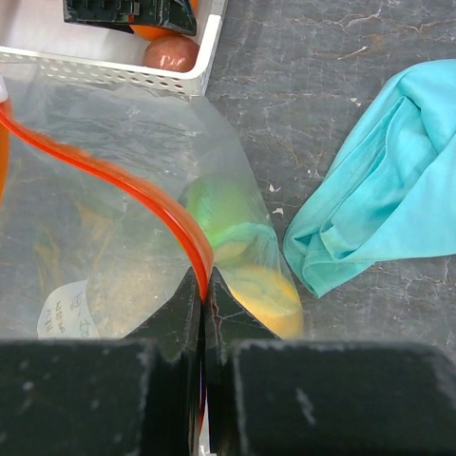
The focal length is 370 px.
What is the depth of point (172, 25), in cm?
33.4
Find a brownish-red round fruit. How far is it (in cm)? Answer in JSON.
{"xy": [173, 52], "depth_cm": 35.7}
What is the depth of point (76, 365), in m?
0.033
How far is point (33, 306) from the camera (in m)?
0.392
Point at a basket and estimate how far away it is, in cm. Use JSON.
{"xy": [9, 30], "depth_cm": 44.5}
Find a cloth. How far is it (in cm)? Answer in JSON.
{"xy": [415, 185], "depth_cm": 33.5}
